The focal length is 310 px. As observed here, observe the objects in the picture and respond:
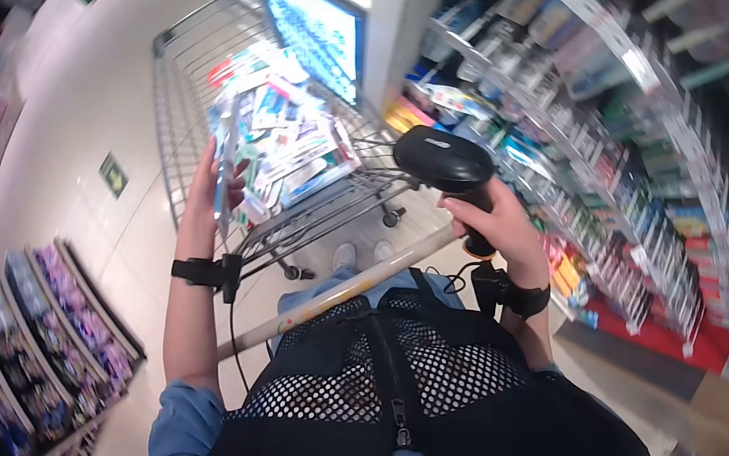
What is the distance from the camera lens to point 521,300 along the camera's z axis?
0.31 meters

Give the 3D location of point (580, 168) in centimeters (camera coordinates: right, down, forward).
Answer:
(49.0, -13.5, 56.8)

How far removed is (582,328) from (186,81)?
82.79 inches

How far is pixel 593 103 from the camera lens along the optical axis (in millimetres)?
575

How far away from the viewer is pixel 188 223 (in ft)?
1.21

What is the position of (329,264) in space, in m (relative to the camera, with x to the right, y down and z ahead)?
(-0.155, 0.165, 1.370)

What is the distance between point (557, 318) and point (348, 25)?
1810mm

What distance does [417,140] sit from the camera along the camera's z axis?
0.30m

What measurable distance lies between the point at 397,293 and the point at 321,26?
0.80m

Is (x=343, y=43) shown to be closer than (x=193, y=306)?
No

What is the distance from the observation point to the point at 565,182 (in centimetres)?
80.9

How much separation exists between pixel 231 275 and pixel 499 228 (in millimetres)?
341

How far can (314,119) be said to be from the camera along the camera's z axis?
0.80 meters

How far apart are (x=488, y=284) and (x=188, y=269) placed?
37.1cm

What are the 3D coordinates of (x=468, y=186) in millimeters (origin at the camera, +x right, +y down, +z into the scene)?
(96, -38, 275)

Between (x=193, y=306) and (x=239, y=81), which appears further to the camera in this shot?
(x=239, y=81)

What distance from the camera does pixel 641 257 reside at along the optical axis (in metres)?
0.56

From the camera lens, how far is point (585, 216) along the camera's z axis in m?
0.89

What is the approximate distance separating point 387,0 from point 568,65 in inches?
15.35

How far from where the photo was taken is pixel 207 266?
1.221 ft
